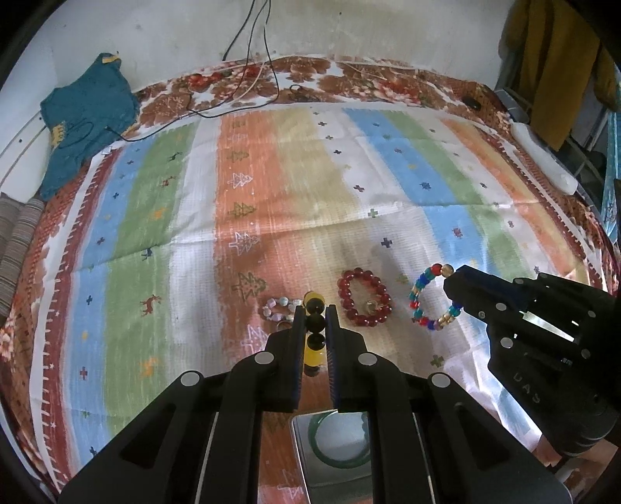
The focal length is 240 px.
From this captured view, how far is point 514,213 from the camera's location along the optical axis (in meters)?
0.402

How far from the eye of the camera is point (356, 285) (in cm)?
28.7

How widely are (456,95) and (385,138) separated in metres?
0.639

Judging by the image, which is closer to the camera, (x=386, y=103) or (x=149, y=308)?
(x=149, y=308)

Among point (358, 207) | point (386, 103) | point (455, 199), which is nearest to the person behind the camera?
point (358, 207)

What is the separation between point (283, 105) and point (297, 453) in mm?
689

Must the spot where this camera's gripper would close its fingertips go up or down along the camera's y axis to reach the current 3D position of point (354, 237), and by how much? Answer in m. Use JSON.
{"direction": "up", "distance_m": 0.060}

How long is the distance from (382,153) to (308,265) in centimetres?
30.3

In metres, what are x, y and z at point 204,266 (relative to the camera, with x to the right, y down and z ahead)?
(-0.141, 0.013, 0.281)

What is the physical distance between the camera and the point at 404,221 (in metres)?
0.343

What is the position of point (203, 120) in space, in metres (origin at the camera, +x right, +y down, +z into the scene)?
(-0.279, -0.340, 0.483)

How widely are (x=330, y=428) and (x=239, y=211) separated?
0.997 feet

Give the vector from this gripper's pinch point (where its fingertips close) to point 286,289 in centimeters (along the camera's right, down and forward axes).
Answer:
(-3.3, 0.5, 14.7)

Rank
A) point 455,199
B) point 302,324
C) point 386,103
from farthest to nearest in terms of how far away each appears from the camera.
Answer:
point 386,103 → point 455,199 → point 302,324

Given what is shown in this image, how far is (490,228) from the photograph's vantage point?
0.362 meters

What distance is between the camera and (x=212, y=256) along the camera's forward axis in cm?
29.0

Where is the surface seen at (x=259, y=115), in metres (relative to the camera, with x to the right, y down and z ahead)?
(-0.134, -0.343, 0.499)

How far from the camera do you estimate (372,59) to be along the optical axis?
0.697 m

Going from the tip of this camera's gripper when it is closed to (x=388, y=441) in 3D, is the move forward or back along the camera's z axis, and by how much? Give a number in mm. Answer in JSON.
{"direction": "back", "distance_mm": 88}

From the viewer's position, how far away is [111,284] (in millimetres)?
251

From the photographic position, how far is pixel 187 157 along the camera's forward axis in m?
0.401

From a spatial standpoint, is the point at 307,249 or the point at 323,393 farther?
the point at 307,249

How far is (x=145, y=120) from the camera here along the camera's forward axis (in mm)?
503

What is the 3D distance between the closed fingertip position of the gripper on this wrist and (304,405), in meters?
0.144

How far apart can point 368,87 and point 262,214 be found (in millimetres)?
648

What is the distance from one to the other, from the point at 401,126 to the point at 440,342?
1.756ft

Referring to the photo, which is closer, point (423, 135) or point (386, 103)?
point (423, 135)
